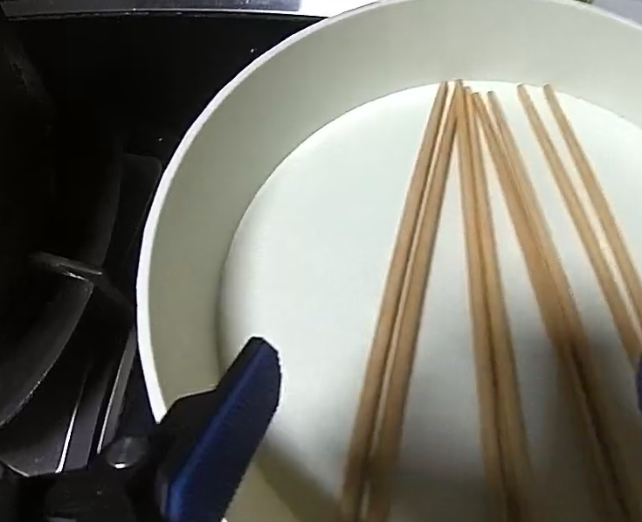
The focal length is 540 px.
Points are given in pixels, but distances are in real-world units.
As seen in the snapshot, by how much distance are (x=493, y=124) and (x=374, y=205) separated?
0.079 metres

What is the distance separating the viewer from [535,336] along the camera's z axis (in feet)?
0.689

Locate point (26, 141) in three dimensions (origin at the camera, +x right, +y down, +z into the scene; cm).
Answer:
(-13.7, -4.8, 21.3)

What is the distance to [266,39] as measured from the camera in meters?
0.353

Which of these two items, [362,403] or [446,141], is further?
[446,141]

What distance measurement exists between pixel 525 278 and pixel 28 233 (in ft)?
0.734

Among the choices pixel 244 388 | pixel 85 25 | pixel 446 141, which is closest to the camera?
pixel 244 388

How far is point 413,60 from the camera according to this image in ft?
0.863

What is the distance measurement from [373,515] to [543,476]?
6.7cm

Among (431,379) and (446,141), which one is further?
(446,141)

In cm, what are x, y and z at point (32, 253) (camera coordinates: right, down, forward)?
(-13.3, 0.0, 21.9)

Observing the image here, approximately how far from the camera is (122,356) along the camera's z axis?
0.818ft

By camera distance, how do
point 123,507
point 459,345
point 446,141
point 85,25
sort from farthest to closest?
1. point 85,25
2. point 446,141
3. point 459,345
4. point 123,507

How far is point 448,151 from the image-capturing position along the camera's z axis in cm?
25.6

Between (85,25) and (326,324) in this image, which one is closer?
(326,324)

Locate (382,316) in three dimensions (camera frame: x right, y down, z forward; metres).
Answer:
(0.025, 0.023, 0.222)

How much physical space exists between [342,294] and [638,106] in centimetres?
18.7

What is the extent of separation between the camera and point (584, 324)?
209mm

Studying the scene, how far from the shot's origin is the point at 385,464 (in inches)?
7.64

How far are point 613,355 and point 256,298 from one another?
156 millimetres

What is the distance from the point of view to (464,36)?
0.832 feet

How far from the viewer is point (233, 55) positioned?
35.0 centimetres

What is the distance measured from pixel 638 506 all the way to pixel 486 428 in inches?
2.82
